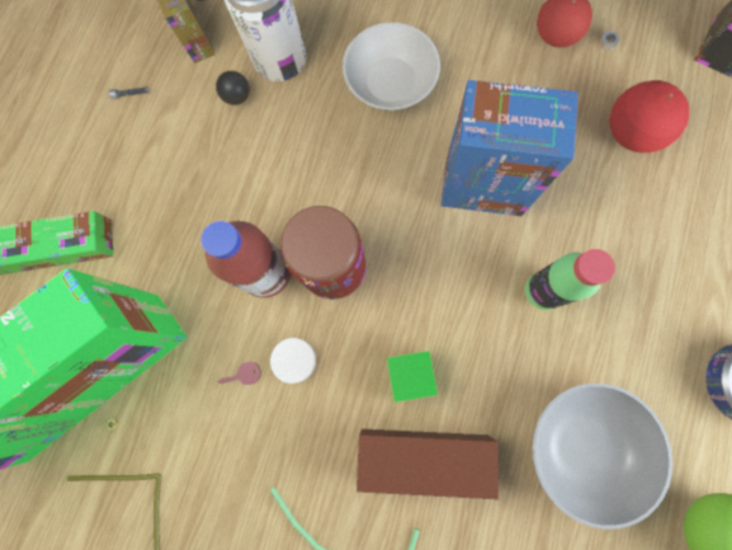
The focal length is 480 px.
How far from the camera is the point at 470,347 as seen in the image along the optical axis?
53.1cm

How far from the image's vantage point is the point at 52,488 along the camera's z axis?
0.527 meters

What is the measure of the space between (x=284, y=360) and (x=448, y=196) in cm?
25.0

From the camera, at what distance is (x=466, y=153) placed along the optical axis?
414mm

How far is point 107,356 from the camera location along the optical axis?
1.442ft

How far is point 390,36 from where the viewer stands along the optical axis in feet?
1.906

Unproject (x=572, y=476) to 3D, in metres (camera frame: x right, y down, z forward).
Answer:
(0.213, 0.206, 0.498)

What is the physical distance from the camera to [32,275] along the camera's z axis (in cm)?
57.0

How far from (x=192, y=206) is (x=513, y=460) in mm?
457

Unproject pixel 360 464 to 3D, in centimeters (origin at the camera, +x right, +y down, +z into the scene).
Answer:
(-0.4, 18.0, 46.9)

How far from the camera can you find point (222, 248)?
40.4cm

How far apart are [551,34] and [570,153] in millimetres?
249

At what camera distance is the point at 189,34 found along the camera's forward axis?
0.564 metres

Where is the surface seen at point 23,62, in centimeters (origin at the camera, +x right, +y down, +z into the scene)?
(-43.8, -27.2, 62.2)

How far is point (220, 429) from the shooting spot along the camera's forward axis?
52.9cm

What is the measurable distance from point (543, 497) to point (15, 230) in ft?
2.081
